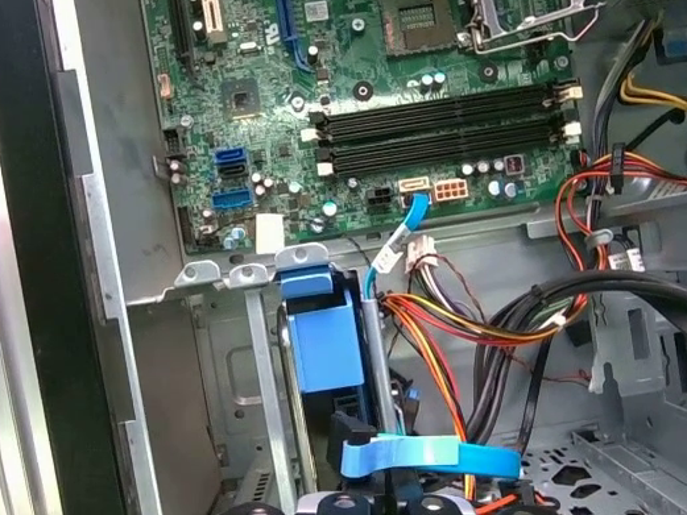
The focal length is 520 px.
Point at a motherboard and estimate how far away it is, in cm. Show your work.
Location: (328, 88)
Endpoints: (158, 105), (576, 97)
Apparent size = sqrt((576 - 158)^2 + (105 - 97)^2) = 418 px
Actual size ≈ 24.5 cm
Depth = focal length * actual size / apparent size = 520 * 24.5 / 418 = 30.5 cm
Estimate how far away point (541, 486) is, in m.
0.281
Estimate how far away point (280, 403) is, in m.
0.179
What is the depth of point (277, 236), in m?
0.262
